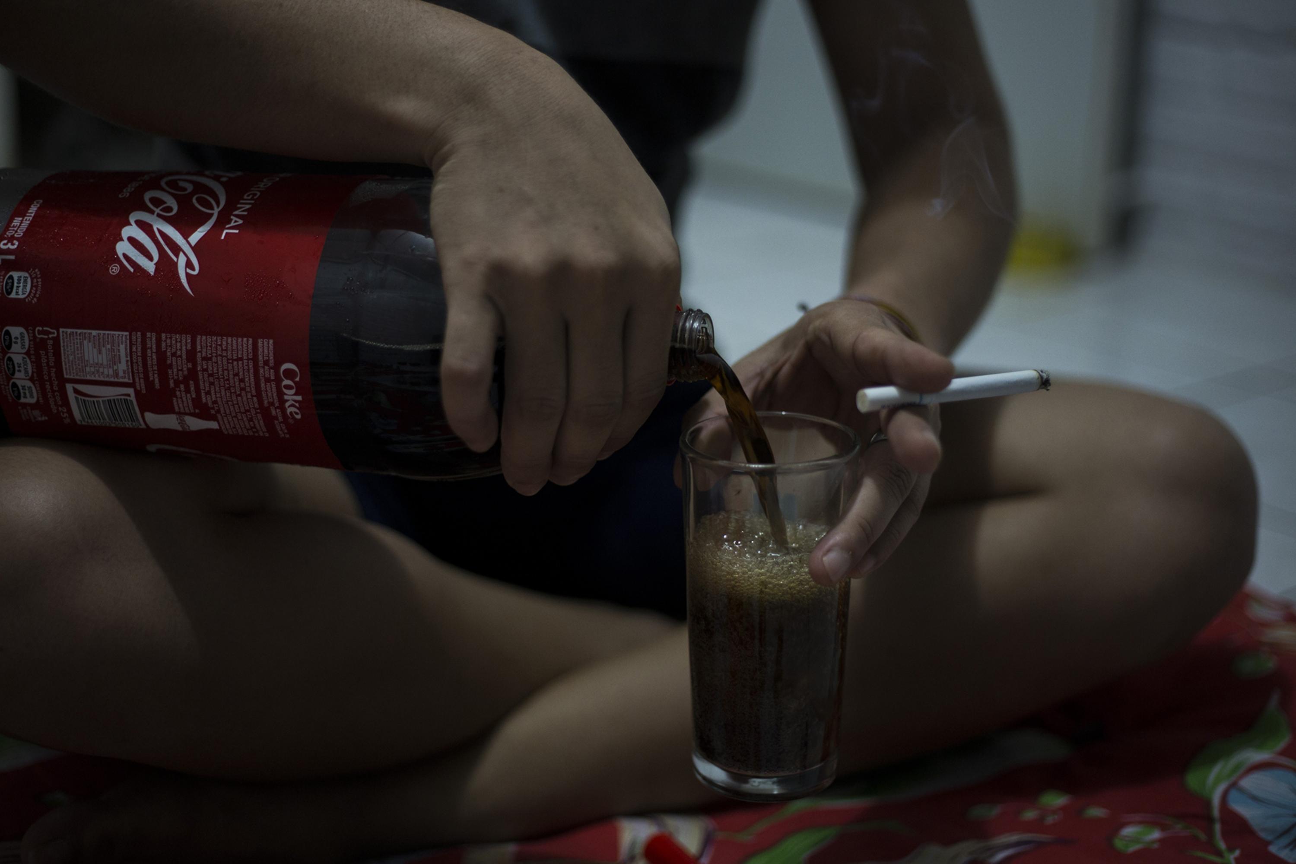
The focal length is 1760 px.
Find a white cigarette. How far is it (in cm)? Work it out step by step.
Pixel: (954, 390)
Endpoints: (856, 403), (1050, 380)
Size in the image = sqrt((1050 - 856)^2 + (403 - 380)^2) = 195 px
Actual size: about 7.3 cm
Depth = focal length * actual size / size in the image = 1760 * 7.3 / 195 = 65.9 cm
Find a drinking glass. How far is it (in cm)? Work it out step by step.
Pixel: (766, 606)
Endpoints: (766, 412), (766, 797)
Size in the image = 797 - 412 = 385 px
Actual size: about 15.0 cm
Depth = focal length * actual size / size in the image = 1760 * 15.0 / 385 = 68.6 cm
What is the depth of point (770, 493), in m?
0.674
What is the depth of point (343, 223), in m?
0.689
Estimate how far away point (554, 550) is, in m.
0.882
